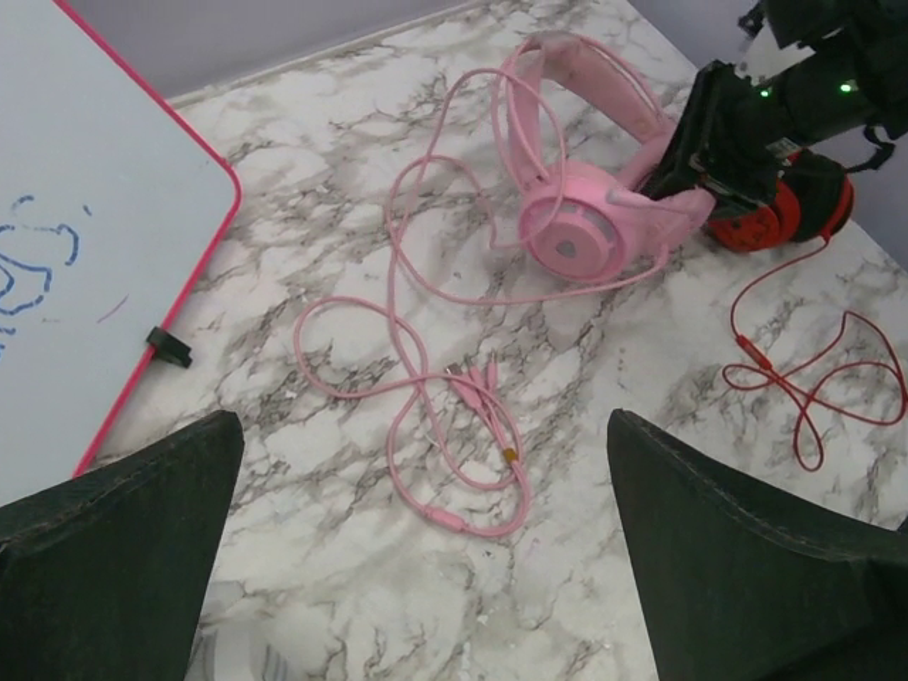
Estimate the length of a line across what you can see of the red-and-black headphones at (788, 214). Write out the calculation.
Actual size ≈ 12.4 cm
Edges: (742, 251), (846, 170)
Size in the image = √((846 - 742)² + (251 - 170)²) = 132 px
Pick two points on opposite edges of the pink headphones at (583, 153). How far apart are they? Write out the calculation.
Actual size ≈ 20.0 cm
Edges: (526, 41), (636, 259)
Size in the image = √((636 - 526)² + (259 - 41)²) = 244 px
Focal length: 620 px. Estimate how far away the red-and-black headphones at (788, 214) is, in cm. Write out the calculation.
Depth = focal length · actual size / size in the image = 620 · 12.4 / 132 = 58.2 cm
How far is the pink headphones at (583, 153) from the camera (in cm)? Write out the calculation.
Depth = focal length · actual size / size in the image = 620 · 20.0 / 244 = 50.8 cm
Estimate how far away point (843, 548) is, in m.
0.07
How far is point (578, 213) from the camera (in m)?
0.47
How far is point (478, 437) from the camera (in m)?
0.50
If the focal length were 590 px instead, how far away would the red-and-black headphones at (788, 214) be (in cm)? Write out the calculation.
Depth = focal length · actual size / size in the image = 590 · 12.4 / 132 = 55.4 cm
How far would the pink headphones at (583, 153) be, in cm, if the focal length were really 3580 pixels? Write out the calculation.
Depth = focal length · actual size / size in the image = 3580 · 20.0 / 244 = 293.4 cm
